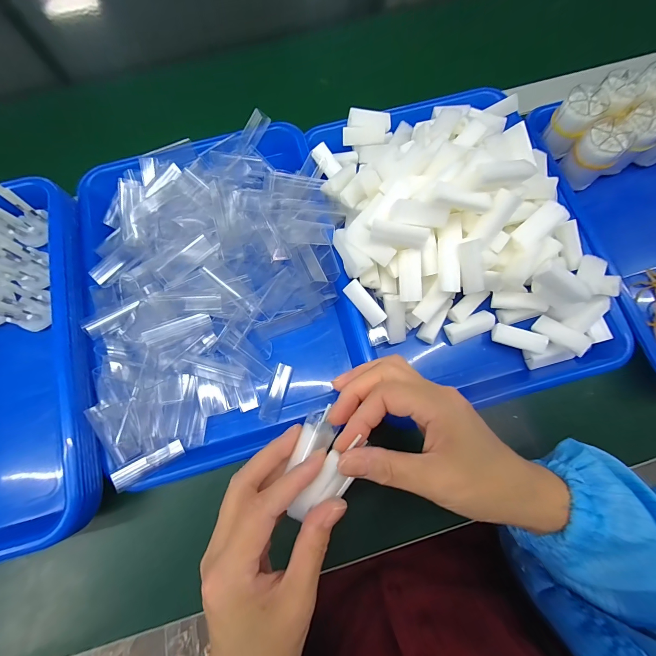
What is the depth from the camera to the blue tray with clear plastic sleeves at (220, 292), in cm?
31.1
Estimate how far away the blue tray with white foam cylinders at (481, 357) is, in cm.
29.4
